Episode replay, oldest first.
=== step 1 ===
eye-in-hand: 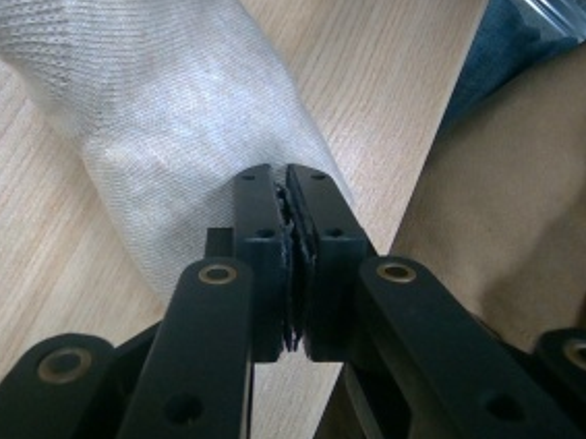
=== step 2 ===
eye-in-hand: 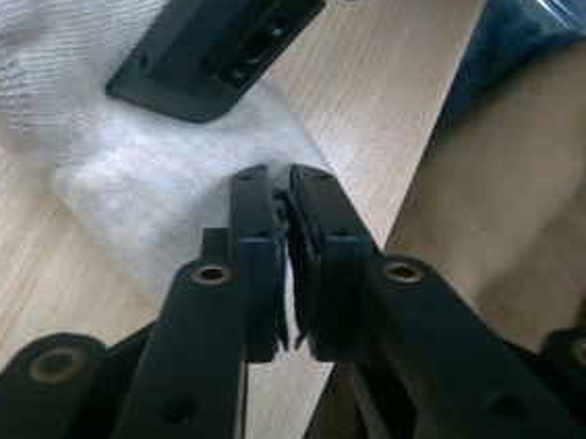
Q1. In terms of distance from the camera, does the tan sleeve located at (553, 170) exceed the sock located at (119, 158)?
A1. Yes

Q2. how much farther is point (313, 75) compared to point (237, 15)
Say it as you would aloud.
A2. Six centimetres

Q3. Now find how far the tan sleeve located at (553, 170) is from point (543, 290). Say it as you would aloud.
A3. Five centimetres

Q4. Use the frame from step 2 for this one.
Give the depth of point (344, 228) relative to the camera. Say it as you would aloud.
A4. Seven centimetres

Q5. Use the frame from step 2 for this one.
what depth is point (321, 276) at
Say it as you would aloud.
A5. Seven centimetres

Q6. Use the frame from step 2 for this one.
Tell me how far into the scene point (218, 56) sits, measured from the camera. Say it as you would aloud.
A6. Eight centimetres

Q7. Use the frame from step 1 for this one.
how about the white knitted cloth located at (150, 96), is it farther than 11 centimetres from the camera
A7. No

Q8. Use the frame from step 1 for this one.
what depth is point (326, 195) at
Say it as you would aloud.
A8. Eight centimetres

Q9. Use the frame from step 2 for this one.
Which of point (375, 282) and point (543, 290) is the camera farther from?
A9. Point (543, 290)

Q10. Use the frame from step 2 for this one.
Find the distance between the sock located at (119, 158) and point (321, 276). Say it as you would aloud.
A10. Four centimetres

